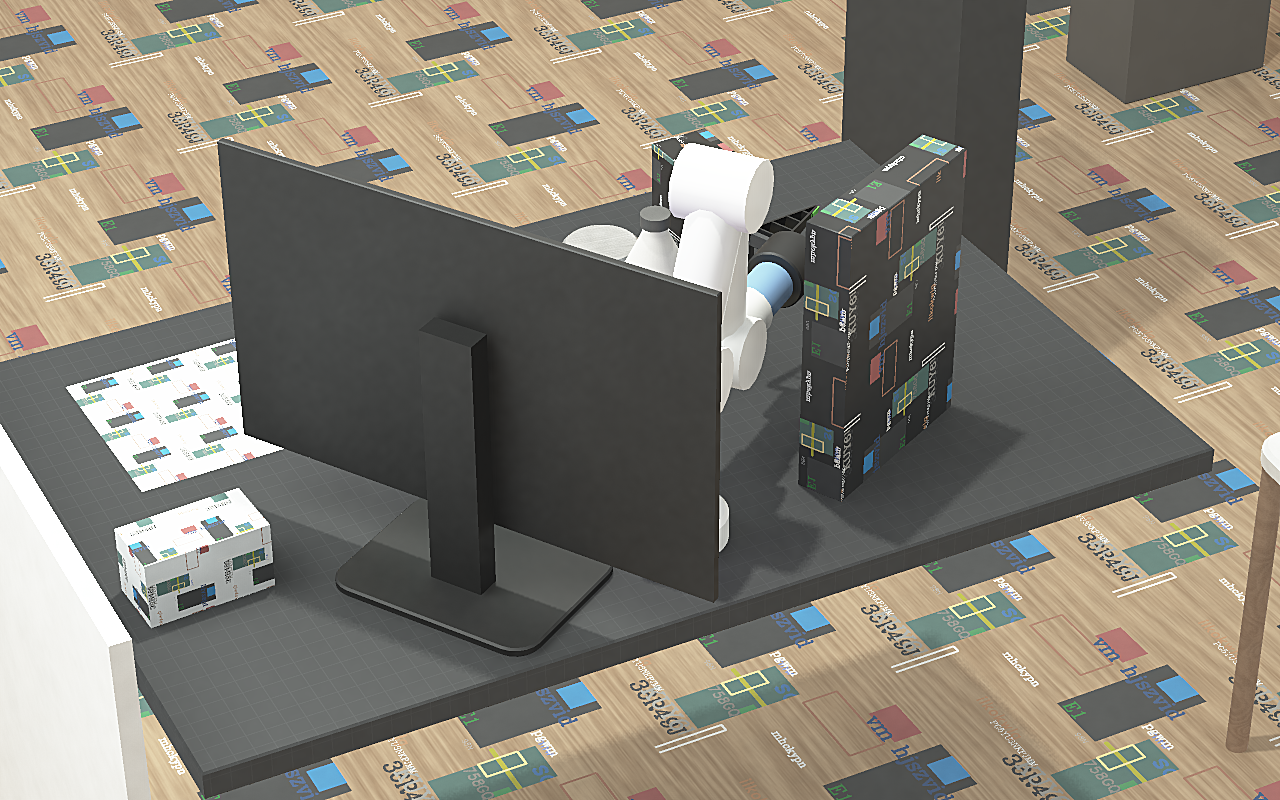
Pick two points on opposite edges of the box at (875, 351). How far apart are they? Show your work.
True size ≈ 31.3 cm
Edges: (868, 477), (888, 160)
Apparent size = √((888 − 868)² + (477 − 160)²) = 318 px
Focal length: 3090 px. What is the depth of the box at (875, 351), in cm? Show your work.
Depth = focal length × true size / apparent size = 3090 × 31.3 / 318 = 304.1 cm
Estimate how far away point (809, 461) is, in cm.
296.3
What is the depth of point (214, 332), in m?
3.219
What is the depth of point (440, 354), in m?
2.701
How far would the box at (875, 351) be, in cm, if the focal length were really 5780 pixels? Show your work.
Depth = focal length × true size / apparent size = 5780 × 31.3 / 318 = 568.9 cm
